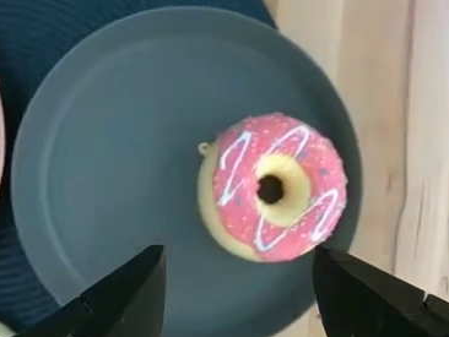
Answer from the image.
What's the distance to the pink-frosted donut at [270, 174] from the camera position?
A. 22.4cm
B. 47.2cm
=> A
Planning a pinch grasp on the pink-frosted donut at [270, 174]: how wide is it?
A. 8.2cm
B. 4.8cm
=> A
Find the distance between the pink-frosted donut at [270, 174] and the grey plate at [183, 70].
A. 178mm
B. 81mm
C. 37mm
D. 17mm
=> B
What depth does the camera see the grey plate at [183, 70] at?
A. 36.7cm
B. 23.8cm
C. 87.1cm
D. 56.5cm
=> B
